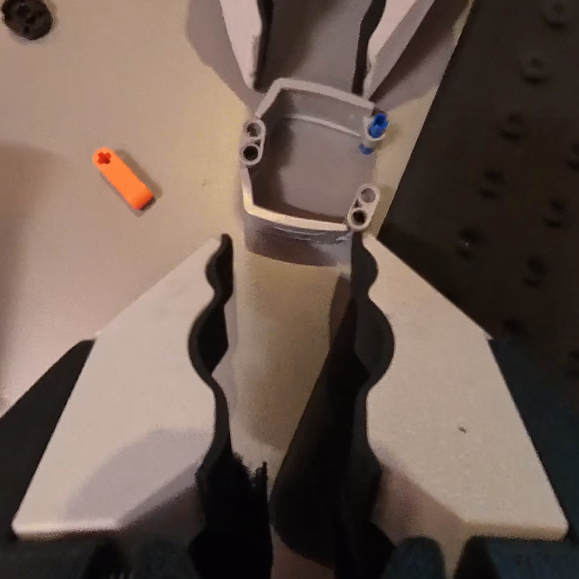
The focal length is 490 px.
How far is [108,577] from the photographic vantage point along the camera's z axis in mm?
63

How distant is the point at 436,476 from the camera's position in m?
0.068

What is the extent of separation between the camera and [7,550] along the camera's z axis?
0.197ft

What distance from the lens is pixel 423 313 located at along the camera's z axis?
0.100 metres

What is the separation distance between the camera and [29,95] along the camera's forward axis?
175 millimetres

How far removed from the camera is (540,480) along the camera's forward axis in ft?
0.220

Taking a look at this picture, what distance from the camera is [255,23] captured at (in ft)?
0.482

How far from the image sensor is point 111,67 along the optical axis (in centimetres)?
17.8

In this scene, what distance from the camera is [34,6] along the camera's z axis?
0.174 m
